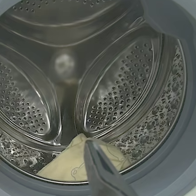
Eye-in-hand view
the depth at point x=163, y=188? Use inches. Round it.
12 in

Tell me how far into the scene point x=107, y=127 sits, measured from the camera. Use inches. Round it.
26 in

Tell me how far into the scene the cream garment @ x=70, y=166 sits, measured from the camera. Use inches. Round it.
17 in

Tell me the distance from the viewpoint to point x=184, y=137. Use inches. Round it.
12 in

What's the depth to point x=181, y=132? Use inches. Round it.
13 in

